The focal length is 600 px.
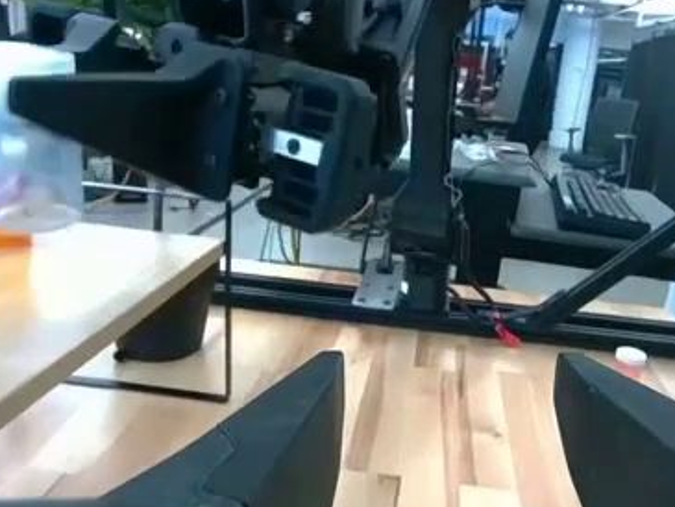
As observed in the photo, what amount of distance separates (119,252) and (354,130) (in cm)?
27.3

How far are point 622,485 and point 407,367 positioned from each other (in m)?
0.541

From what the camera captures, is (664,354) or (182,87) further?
(664,354)

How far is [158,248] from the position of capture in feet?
1.506

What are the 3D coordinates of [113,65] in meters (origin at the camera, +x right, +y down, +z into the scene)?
(-0.093, -0.078, 0.262)

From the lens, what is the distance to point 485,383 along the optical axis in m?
0.580

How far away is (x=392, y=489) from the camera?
0.425 metres

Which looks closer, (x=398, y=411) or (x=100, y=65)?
(x=100, y=65)

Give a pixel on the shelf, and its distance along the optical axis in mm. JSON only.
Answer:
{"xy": [78, 304], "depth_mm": 348}

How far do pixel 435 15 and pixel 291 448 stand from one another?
552mm

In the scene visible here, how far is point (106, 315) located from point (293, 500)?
0.290 metres

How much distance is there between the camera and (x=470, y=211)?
3.250 feet

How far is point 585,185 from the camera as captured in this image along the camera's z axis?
1.192m

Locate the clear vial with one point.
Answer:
[19, 128]

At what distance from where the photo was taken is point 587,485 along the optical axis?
8.7 cm

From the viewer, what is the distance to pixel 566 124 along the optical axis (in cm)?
436.0

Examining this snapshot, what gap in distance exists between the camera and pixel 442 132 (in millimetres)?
607

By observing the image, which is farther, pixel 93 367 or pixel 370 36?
pixel 93 367

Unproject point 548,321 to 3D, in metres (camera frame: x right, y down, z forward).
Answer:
(0.248, 0.079, 0.680)
